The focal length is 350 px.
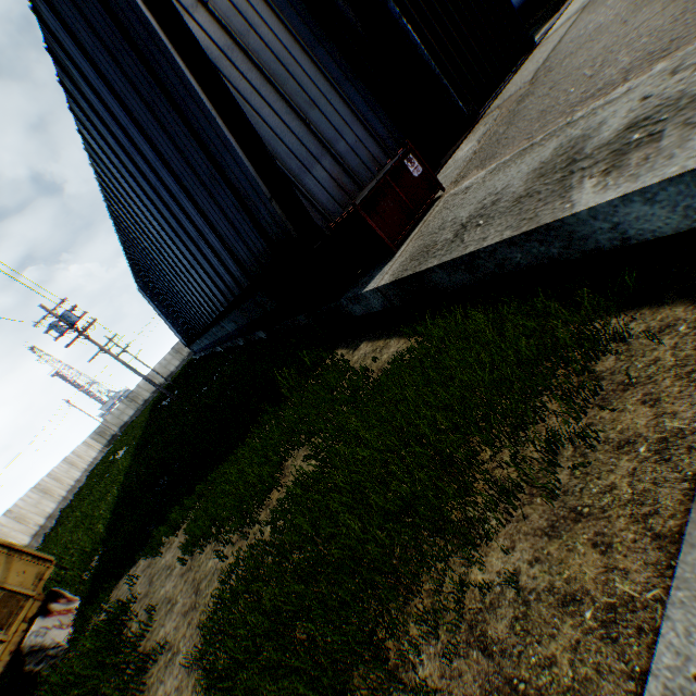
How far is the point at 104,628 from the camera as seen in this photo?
223 inches

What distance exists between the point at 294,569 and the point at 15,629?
747 cm

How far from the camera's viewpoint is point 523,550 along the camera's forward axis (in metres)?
2.25

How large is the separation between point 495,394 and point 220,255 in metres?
10.9

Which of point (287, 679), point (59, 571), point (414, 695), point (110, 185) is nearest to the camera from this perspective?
point (414, 695)

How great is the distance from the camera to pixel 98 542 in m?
11.0

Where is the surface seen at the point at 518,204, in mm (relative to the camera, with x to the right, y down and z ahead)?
(2040, -1714, 4172)

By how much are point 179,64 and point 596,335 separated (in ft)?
25.7

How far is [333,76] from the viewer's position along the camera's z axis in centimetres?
809

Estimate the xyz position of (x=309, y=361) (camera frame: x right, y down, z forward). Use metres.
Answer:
(-0.83, 0.29, 7.49)

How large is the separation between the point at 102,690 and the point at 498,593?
19.0 feet

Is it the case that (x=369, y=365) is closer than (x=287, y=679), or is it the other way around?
(x=287, y=679)

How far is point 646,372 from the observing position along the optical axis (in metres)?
2.44

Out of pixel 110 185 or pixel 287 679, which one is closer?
pixel 287 679

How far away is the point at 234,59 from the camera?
7.05 meters

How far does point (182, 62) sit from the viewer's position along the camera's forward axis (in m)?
6.24

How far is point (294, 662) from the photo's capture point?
2.54 metres

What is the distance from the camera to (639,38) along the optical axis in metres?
4.97

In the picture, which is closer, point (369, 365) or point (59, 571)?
point (369, 365)

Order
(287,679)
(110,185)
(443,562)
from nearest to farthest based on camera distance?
(443,562)
(287,679)
(110,185)

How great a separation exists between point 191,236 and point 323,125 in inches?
283

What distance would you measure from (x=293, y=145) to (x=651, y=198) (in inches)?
268

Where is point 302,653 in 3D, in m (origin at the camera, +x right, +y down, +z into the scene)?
(-0.34, 2.27, 2.59)
